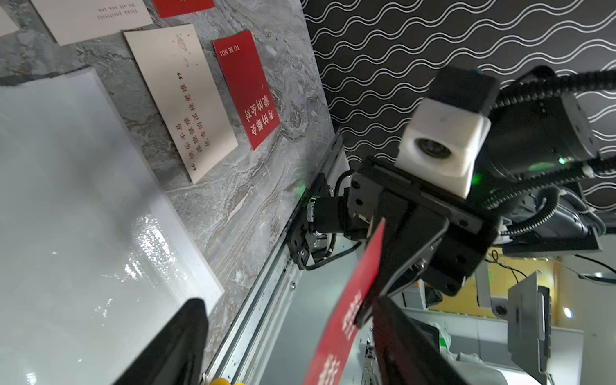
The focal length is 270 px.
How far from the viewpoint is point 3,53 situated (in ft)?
0.489

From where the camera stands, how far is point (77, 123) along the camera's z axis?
18.0 cm

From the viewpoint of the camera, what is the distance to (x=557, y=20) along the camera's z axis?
48.8cm

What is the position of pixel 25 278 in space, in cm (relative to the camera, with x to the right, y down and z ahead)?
(-15.8, 4.5, 15.1)

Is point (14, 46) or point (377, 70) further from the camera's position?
point (377, 70)

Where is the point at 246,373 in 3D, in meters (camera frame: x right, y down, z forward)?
(-0.073, 0.196, 0.344)

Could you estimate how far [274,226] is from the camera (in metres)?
0.419

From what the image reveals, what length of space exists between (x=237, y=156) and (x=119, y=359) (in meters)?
0.217

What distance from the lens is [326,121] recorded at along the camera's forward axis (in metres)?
0.649

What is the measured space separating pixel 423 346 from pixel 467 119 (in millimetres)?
104

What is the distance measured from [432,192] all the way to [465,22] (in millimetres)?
503

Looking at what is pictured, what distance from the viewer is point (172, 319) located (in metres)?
0.084

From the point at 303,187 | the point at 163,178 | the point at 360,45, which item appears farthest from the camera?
the point at 360,45

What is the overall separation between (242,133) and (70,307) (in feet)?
0.795

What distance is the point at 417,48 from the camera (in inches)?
22.75

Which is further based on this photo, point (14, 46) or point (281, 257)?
point (281, 257)

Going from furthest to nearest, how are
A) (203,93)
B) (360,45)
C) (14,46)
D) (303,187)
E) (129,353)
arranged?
1. (360,45)
2. (303,187)
3. (203,93)
4. (129,353)
5. (14,46)

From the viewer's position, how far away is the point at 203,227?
0.959 ft

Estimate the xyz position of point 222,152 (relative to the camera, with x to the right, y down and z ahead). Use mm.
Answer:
(-104, -46, 324)

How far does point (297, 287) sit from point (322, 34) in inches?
20.54

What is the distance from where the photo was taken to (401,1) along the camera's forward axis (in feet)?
1.776

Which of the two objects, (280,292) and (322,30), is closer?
(280,292)

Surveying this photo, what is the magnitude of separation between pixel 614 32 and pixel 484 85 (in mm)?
591
